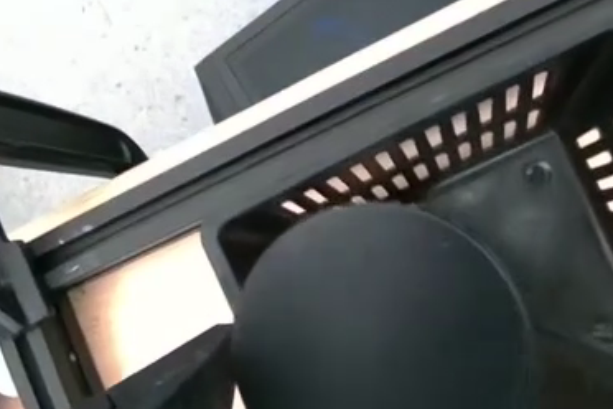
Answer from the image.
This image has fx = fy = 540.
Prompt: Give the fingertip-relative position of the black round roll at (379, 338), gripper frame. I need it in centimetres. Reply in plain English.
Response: The end effector reaches the black round roll at (379, 338) with its fingertips after moving 0 centimeters right, 1 centimeter up and 1 centimeter back.

